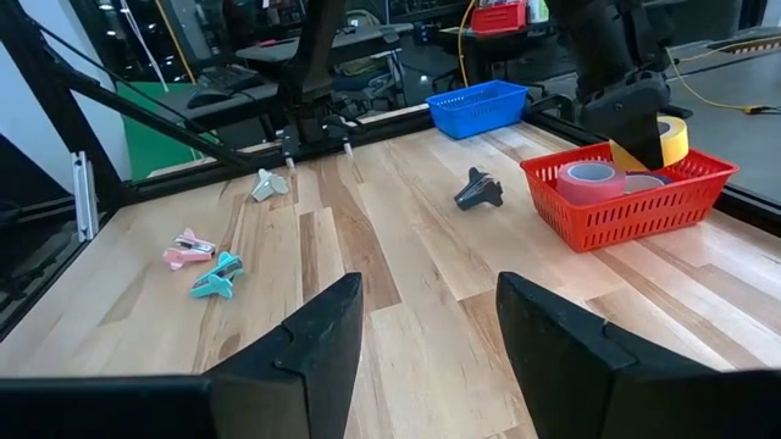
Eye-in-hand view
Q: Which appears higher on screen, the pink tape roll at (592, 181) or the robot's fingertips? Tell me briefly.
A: The pink tape roll at (592, 181) is higher in the photo.
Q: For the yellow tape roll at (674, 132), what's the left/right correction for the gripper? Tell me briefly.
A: Looks like 0.231 m to the right.
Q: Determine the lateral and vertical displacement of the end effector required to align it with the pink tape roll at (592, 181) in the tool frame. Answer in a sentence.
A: Move the gripper 0.170 m to the right and 0.038 m down.
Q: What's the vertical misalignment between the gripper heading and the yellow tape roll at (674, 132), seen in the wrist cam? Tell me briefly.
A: Should be 0.008 m up.
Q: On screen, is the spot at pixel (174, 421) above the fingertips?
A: No.
